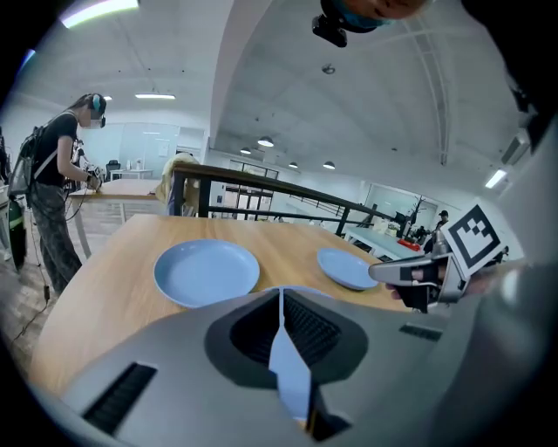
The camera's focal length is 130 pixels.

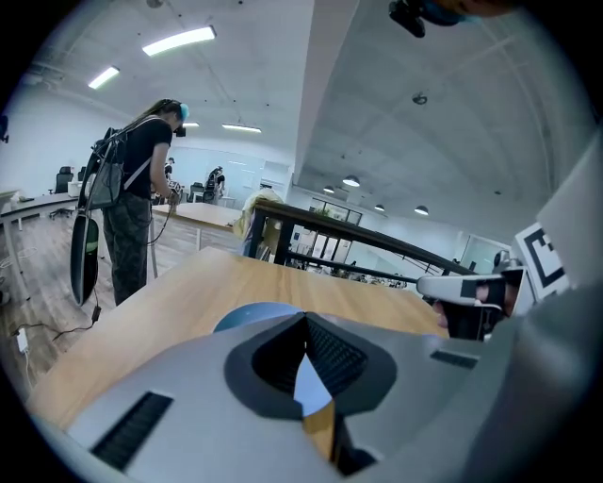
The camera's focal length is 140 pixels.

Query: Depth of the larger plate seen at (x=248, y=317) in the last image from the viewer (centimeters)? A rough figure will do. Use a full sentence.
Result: Measured from the camera, the larger plate seen at (x=248, y=317) in the last image is 29 cm away.
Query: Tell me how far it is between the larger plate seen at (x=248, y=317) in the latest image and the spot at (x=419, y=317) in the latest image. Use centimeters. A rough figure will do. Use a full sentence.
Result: Between the larger plate seen at (x=248, y=317) in the latest image and the spot at (x=419, y=317) in the latest image, the distance is 67 cm.
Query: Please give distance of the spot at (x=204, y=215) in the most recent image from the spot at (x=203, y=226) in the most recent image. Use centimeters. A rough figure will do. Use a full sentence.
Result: The estimated distance from the spot at (x=203, y=226) in the most recent image to the spot at (x=204, y=215) in the most recent image is 24 cm.
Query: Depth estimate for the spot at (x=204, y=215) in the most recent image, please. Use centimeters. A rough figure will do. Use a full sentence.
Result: The spot at (x=204, y=215) in the most recent image appears at a camera distance of 110 cm.
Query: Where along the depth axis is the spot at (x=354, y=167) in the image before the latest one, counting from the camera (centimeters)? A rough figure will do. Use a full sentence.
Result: The depth of the spot at (x=354, y=167) in the image before the latest one is 497 cm.
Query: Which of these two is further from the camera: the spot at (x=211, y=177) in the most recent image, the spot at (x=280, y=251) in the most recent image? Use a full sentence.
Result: Between the spot at (x=211, y=177) in the most recent image and the spot at (x=280, y=251) in the most recent image, the greater distance from the camera belongs to the spot at (x=211, y=177) in the most recent image.
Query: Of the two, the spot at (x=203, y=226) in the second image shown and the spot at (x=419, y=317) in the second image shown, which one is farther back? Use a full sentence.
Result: Ranking the spot at (x=203, y=226) in the second image shown and the spot at (x=419, y=317) in the second image shown by depth, the farther comes out as the spot at (x=203, y=226) in the second image shown.
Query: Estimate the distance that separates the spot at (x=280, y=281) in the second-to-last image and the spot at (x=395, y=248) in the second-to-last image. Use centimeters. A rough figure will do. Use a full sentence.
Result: Going straight from the spot at (x=280, y=281) in the second-to-last image to the spot at (x=395, y=248) in the second-to-last image covers 131 cm.
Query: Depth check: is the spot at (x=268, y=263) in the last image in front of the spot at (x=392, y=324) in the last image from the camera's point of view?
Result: No.
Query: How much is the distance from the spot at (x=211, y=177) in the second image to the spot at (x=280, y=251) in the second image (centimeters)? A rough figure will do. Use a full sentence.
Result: The spot at (x=280, y=251) in the second image lies at a distance from the spot at (x=211, y=177) in the second image of about 361 cm.
